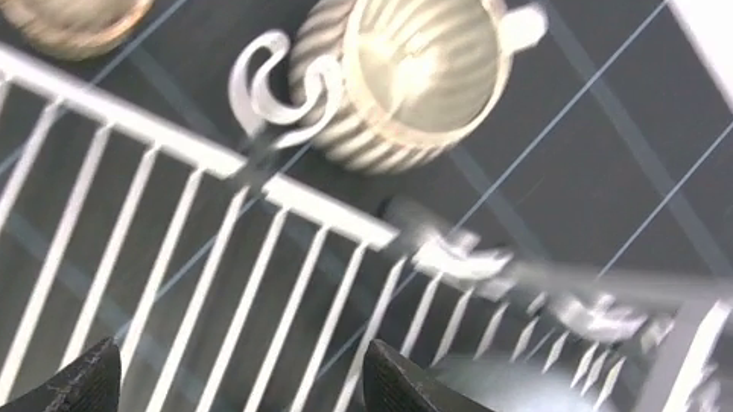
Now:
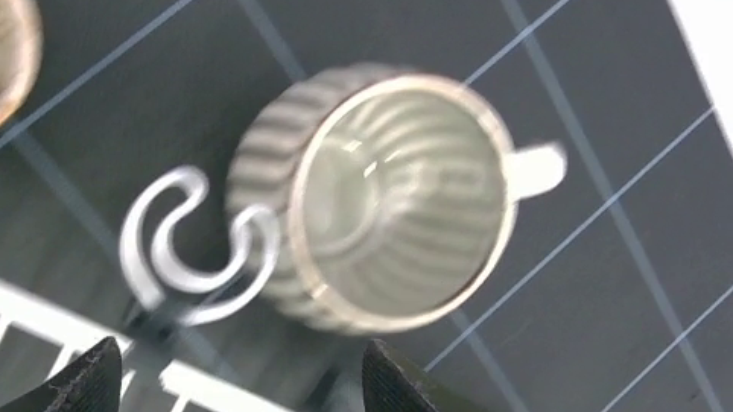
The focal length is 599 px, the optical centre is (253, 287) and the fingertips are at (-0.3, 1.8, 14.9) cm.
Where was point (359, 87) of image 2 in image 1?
out of view
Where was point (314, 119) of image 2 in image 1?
out of view
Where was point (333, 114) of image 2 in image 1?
out of view
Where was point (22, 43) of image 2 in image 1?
out of view
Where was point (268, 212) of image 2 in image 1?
[329, 63]
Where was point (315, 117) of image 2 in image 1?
out of view
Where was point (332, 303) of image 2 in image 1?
[383, 127]
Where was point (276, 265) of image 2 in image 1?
[337, 105]
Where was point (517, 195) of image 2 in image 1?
[510, 48]
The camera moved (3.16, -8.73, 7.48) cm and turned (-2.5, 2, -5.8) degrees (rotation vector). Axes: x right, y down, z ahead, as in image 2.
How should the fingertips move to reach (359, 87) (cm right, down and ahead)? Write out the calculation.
Same point in image 1: out of view, so can't triangulate
Estimated depth ≈ 19.1 cm
Right of the camera = (x − centre x) × depth / focal length = (359 − 253) × 19.1 / 599 = 3.4 cm
Down from the camera = (y − centre y) × depth / focal length = (87 − 287) × 19.1 / 599 = -6.4 cm
From the fingertips = (right, down, depth) − fingertips = (3.4, -6.4, 19.1) − (-0.3, 1.8, 14.9) = (3.7, -8.2, 4.2) cm
Between the fingers? no
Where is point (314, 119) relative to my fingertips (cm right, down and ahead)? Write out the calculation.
Same point in image 1: out of view, so can't triangulate
Estimated depth ≈ 19.0 cm
Right of the camera = (x − centre x) × depth / focal length = (314 − 253) × 19.0 / 599 = 1.9 cm
Down from the camera = (y − centre y) × depth / focal length = (119 − 287) × 19.0 / 599 = -5.3 cm
From the fingertips = (right, down, depth) − fingertips = (1.9, -5.3, 19.0) − (-0.3, 1.8, 14.9) = (2.2, -7.1, 4.1) cm
Between the fingers? no
